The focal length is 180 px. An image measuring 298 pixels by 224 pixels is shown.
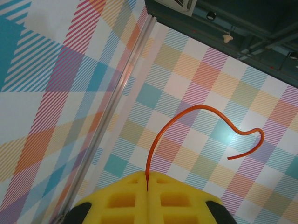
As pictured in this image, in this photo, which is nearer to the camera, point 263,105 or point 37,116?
point 37,116

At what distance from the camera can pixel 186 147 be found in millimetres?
789

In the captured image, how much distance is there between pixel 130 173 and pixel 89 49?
0.599m

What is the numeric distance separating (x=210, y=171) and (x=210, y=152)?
0.275 ft

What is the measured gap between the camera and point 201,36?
2.326 feet

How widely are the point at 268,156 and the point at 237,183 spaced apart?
0.172m

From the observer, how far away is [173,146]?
2.606ft

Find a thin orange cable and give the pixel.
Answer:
[182,113]

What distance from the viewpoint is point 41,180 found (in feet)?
1.560

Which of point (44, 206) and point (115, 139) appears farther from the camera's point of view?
point (115, 139)

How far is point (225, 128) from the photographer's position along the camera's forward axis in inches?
30.12

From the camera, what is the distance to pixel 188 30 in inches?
28.16

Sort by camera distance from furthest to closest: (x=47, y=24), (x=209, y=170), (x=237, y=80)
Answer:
(x=209, y=170) > (x=237, y=80) > (x=47, y=24)

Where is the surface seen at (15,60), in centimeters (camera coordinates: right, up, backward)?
(-16.5, 6.5, -22.9)

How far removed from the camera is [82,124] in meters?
0.597

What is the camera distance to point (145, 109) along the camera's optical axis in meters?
0.787

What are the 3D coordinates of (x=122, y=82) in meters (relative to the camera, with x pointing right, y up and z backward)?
(-0.098, 0.127, -0.761)

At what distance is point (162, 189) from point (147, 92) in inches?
28.10
